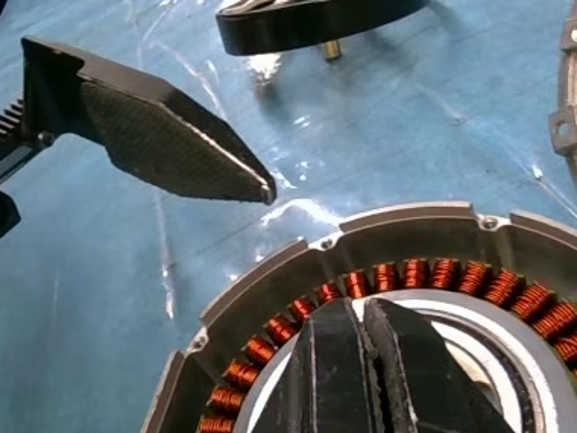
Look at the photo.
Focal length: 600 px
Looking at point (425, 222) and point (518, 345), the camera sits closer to point (518, 345).
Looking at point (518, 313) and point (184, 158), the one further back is point (184, 158).
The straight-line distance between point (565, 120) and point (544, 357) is 4.3 cm.
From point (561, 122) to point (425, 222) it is 3.1 cm.
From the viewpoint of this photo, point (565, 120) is 10.9 cm away.
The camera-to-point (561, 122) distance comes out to 11.0 cm.
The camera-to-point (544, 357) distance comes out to 9.6 cm.
